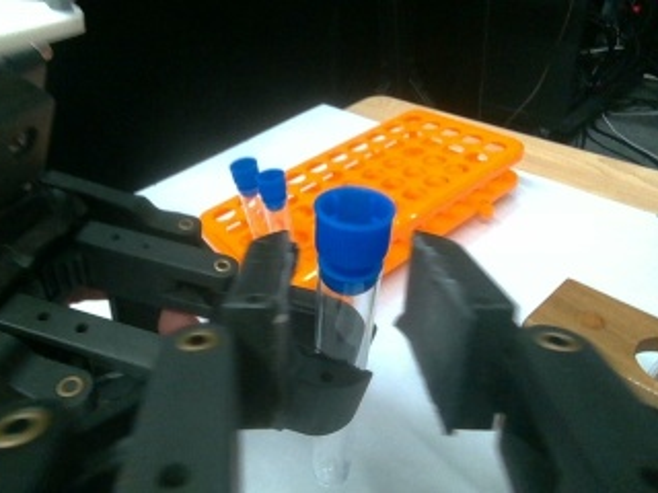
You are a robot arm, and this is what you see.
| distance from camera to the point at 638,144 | 155.9 centimeters |
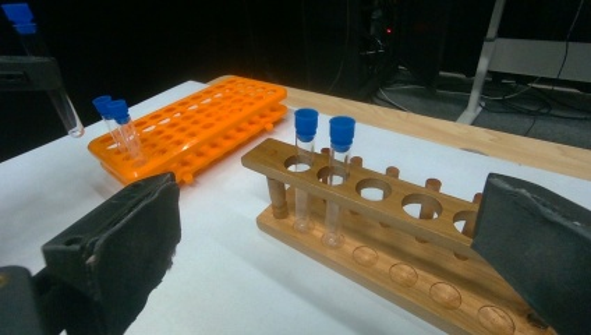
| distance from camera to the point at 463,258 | 22.4 centimeters |
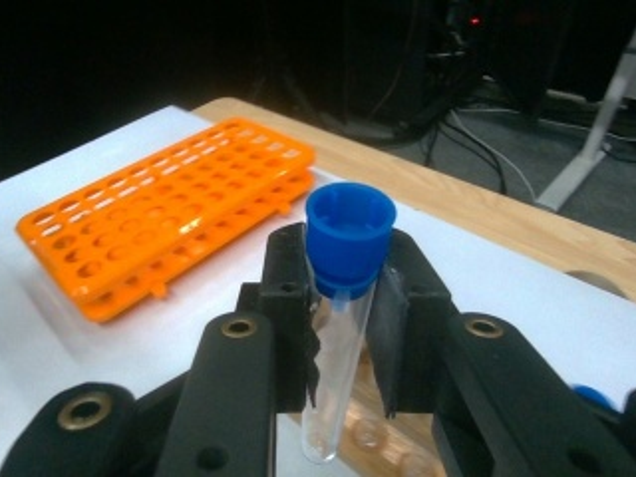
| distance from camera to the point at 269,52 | 150.9 centimeters |
